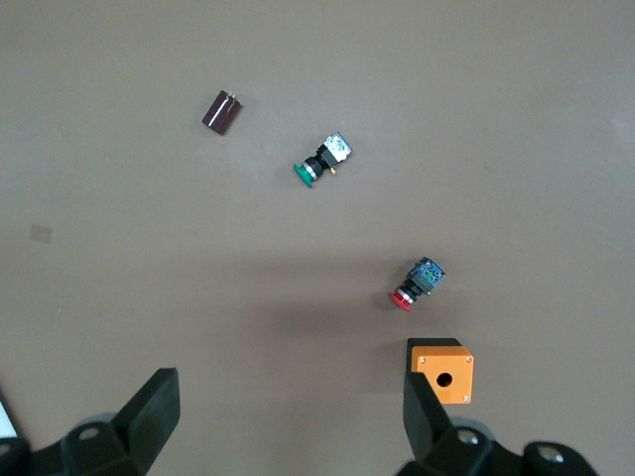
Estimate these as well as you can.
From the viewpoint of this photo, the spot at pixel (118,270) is 22.3 in away.
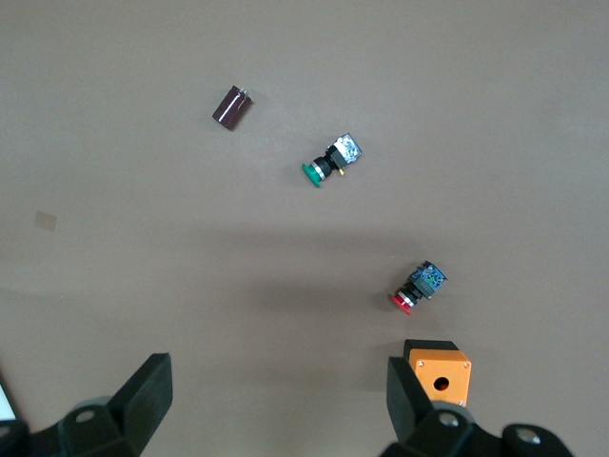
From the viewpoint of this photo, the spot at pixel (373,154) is 20.5 in away.
